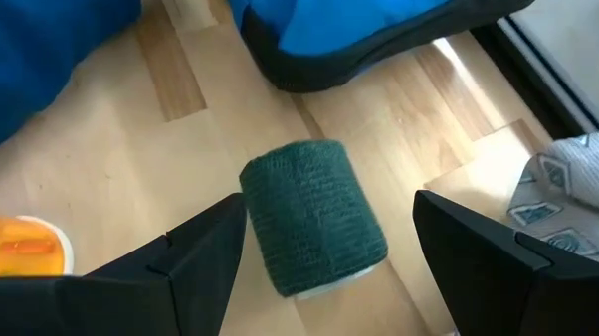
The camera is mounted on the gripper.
Where do I need to move, side to side and up and down, to be pointing at the dark green tape roll at pixel 311,231? Give it in inches.
Answer:
left 0.4 inches, down 0.3 inches
